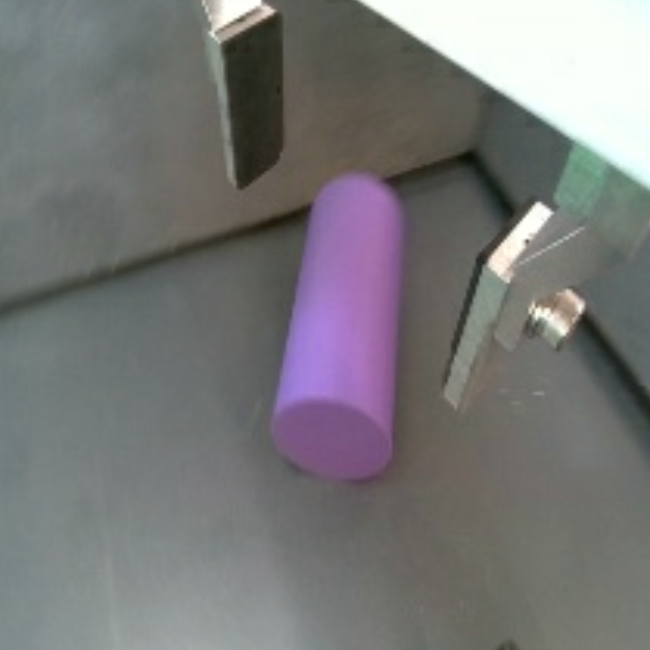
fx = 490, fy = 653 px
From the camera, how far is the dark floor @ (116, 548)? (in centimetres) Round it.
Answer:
Around 20 centimetres
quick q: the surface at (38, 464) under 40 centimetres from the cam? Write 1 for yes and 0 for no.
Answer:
1
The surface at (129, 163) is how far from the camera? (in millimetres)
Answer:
Around 265 millimetres
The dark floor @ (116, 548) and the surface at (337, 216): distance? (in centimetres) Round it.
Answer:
Around 15 centimetres
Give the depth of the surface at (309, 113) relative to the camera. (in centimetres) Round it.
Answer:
Around 29 centimetres
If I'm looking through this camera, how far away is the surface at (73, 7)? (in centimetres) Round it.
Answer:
Around 25 centimetres
